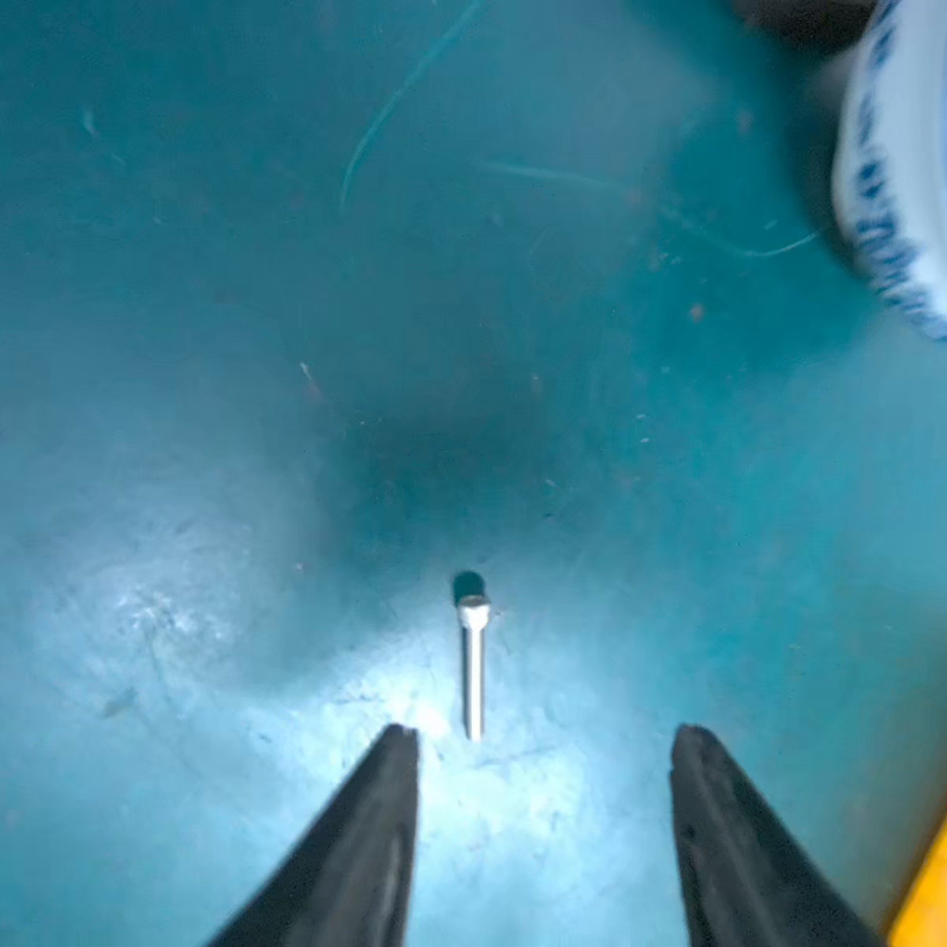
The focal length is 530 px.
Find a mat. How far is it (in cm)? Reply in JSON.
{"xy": [126, 328], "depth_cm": 10.5}
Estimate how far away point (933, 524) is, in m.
0.183
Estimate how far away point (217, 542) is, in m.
0.114
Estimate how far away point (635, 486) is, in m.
0.145
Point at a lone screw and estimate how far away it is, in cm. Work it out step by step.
Position in the image: (473, 668)
Edges: (473, 595), (473, 741)
Apparent span = 741 − 595 = 146 px
True span ≈ 3.7 cm
Distance from the camera = focal length × true span / apparent span = 530 × 3.7 / 146 = 13.4 cm
